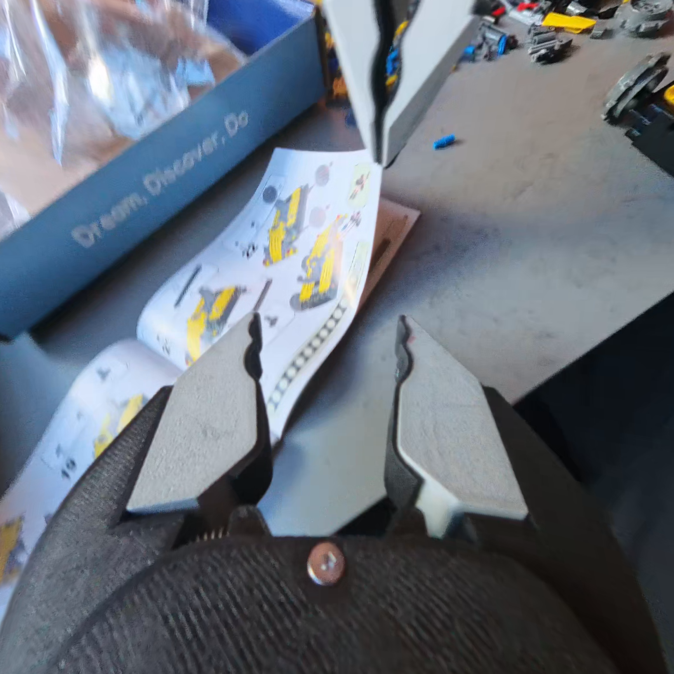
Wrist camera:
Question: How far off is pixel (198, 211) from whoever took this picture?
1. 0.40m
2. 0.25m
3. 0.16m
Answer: 2

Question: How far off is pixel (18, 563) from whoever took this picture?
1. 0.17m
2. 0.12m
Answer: 1

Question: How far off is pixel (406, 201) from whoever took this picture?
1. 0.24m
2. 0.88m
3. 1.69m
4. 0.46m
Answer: 1

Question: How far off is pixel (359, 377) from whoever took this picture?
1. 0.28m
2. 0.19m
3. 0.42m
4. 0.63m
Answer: 2

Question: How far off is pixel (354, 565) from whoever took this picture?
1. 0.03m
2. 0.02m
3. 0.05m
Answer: 3

